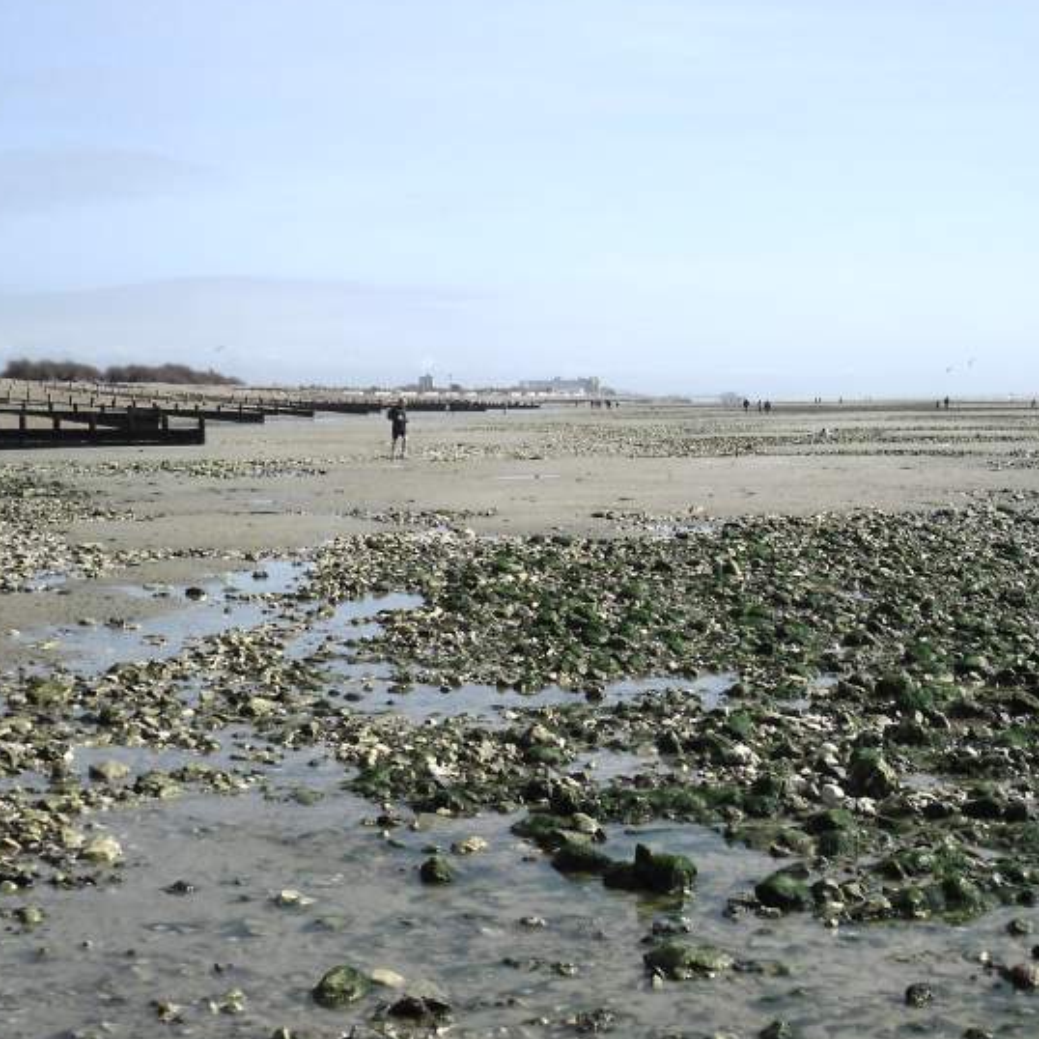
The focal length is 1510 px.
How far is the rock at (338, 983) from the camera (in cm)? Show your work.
Edge pixels: (312, 987), (373, 987)
Real span ~ 34.0 cm
Apparent span = 373 - 312 = 61 px
Depth = focal length * real span / apparent span = 1510 * 34.0 / 61 = 841.6 cm
